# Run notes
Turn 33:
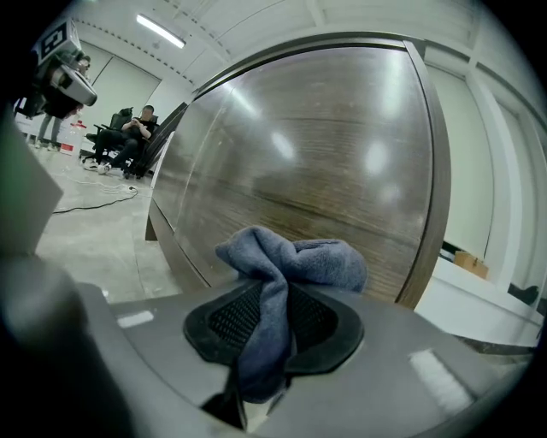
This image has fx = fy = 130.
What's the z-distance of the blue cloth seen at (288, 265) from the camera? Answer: 3.8 inches.
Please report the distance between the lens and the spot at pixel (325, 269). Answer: 3.4 inches.
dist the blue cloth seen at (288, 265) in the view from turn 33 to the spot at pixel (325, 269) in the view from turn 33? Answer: 1.1 inches.
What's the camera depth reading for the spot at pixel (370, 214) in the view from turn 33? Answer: 3.1 inches.
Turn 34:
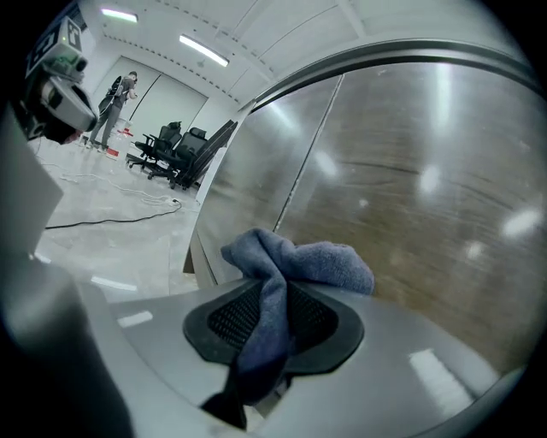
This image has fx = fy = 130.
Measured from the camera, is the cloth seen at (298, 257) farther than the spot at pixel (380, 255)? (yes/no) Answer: Yes.
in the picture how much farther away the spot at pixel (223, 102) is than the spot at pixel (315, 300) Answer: 104.1 inches.
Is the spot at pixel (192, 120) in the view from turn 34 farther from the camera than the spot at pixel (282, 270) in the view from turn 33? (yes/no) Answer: Yes.
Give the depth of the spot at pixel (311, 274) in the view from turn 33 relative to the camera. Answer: 3.5 inches.
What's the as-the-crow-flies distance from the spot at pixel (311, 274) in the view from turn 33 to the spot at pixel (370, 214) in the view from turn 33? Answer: 2.4 inches.
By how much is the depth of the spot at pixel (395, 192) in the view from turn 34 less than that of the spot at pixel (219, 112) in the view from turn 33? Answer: 5.9 inches.
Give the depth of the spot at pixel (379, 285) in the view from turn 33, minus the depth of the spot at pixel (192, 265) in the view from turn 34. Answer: -13.9 inches.
